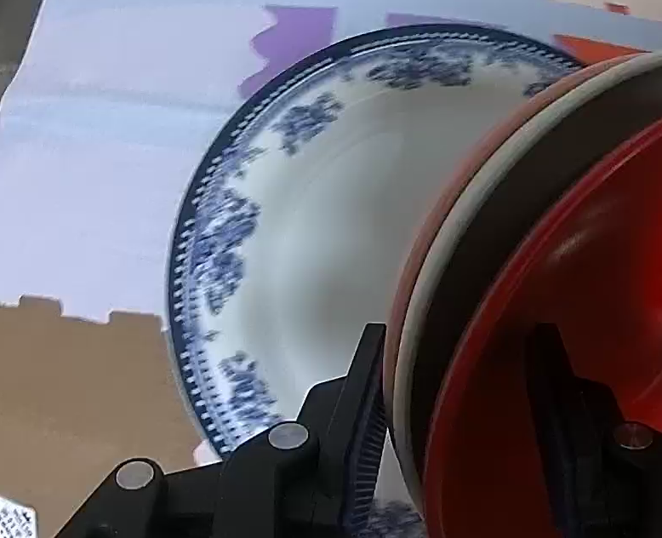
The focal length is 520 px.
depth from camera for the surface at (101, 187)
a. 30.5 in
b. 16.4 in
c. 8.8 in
c
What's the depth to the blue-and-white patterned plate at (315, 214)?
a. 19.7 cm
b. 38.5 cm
a
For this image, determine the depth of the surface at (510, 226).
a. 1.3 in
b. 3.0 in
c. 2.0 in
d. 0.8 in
b
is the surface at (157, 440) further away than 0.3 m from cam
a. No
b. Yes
a
